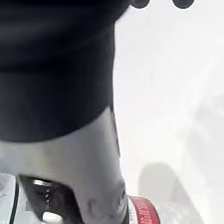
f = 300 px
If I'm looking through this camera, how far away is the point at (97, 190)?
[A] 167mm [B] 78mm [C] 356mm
B
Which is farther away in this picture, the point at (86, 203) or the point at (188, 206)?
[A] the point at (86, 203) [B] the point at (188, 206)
B
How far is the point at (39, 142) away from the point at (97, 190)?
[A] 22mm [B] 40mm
A
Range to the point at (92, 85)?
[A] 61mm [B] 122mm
A
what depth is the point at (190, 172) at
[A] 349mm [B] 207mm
B
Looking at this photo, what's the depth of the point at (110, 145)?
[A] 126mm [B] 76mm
B
